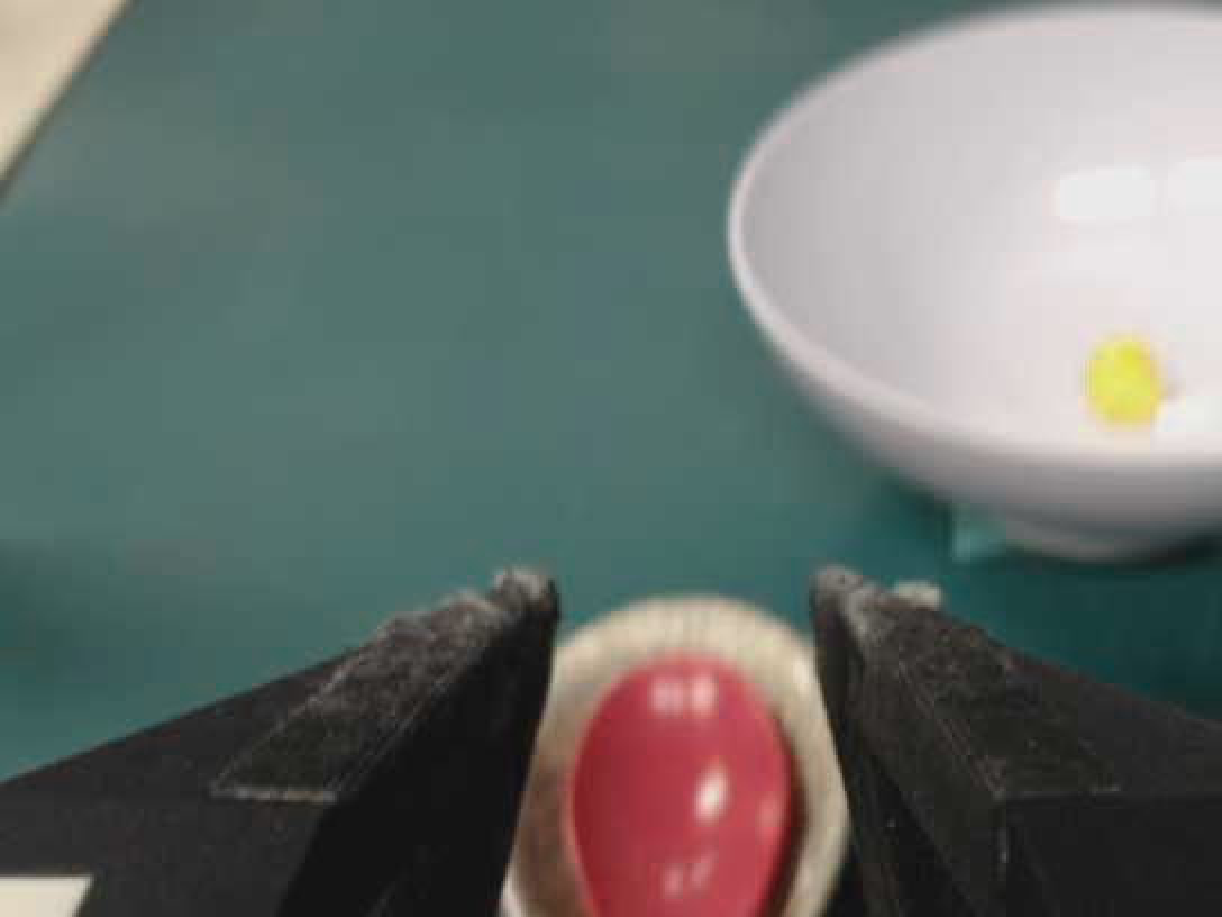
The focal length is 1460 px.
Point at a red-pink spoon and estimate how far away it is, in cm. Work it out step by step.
Location: (681, 769)
Opposite edges: (571, 846), (782, 846)
Size in the image = 782 - 571 = 211 px
True size ≈ 3.6 cm
Distance from the camera = focal length × true size / size in the image = 1460 × 3.6 / 211 = 24.9 cm
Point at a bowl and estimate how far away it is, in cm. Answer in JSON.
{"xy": [1011, 192], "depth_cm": 34.7}
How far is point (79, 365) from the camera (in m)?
0.40
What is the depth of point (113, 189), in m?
0.46
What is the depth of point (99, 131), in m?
0.49
